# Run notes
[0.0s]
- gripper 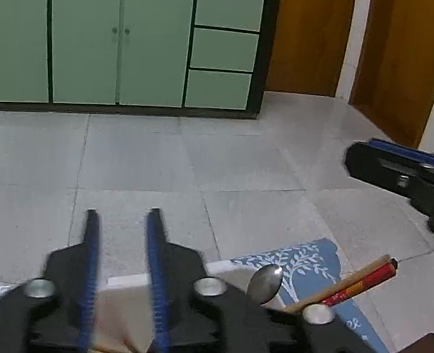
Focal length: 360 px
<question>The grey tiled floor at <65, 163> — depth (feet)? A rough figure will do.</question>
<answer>Approx. 5 ft.</answer>
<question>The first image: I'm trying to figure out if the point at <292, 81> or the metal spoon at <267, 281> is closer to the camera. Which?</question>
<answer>The metal spoon at <267, 281>.</answer>
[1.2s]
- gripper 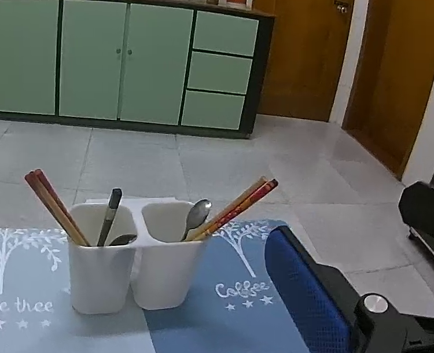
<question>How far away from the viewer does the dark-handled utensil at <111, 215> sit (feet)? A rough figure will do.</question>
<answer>Approx. 1 ft.</answer>
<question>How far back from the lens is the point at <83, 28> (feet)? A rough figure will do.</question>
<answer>Approx. 5 ft.</answer>
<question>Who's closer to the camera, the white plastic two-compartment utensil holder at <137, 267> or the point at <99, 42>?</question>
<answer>The white plastic two-compartment utensil holder at <137, 267>.</answer>
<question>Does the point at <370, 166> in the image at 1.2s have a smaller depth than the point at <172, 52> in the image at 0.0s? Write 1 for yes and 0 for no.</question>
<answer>0</answer>
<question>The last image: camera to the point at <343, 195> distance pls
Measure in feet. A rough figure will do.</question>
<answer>Approx. 6 ft.</answer>
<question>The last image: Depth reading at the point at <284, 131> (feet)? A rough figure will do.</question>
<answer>Approx. 8 ft.</answer>
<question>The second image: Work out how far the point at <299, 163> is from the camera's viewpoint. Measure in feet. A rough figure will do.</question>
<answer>Approx. 7 ft.</answer>
